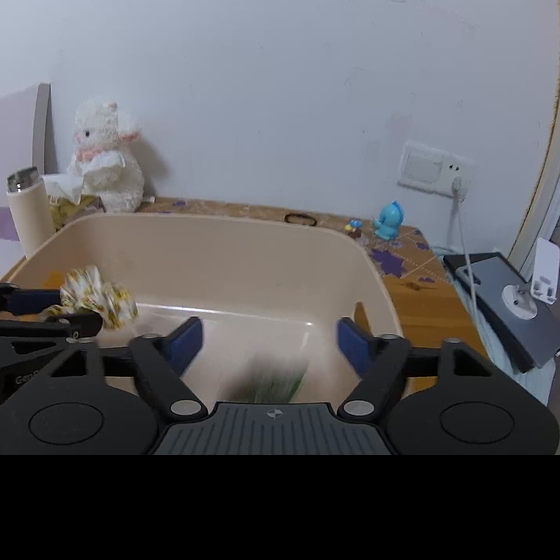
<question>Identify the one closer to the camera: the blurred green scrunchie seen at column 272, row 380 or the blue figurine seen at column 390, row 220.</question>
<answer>blurred green scrunchie</answer>
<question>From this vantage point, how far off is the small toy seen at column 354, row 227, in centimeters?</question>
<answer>52.7</answer>
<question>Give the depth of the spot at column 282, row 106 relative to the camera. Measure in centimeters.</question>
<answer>50.2</answer>
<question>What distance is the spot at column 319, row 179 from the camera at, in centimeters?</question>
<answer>56.6</answer>
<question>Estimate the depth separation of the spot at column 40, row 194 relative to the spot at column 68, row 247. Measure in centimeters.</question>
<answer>6.7</answer>
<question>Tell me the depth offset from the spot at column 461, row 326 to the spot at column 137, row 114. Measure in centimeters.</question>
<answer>17.6</answer>
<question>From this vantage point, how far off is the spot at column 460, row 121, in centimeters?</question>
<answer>48.0</answer>
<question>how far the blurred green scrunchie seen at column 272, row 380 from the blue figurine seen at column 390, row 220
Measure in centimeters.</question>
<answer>36.6</answer>
